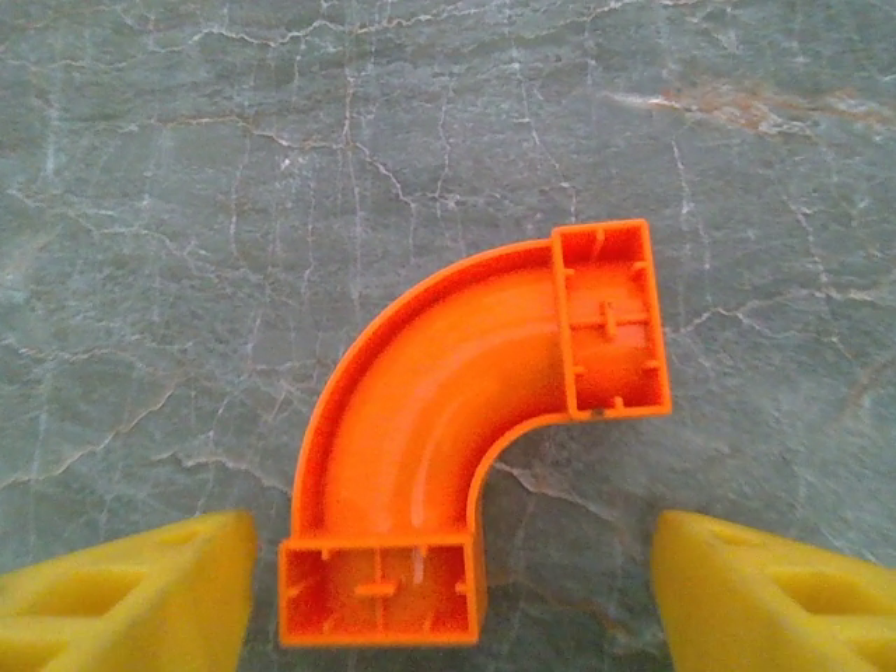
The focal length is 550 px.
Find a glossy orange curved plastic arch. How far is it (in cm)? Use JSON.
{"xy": [529, 335], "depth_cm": 9.3}
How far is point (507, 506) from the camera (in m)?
0.102
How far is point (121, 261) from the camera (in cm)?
12.2
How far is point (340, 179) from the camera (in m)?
0.118
